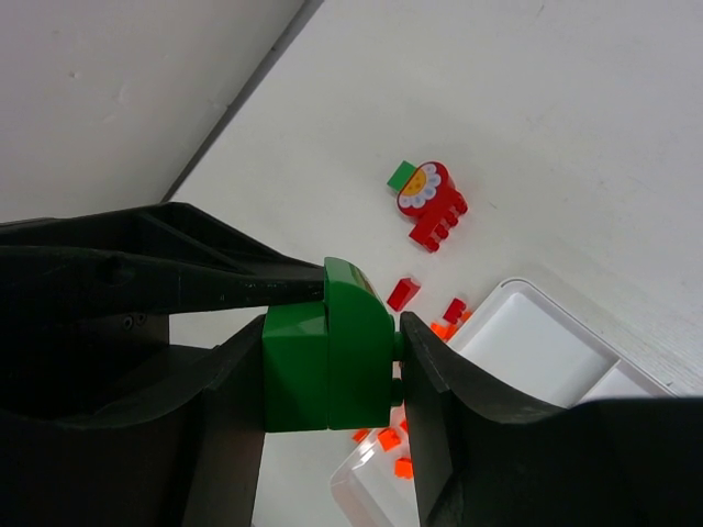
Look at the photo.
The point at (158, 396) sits 8.0 centimeters from the camera.
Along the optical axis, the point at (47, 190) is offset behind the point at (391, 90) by 8.6 centimeters.
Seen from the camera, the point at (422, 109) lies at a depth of 50.3 centimeters.
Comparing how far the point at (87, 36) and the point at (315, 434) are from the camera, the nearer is the point at (315, 434).
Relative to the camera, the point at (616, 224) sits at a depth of 38.4 centimeters.
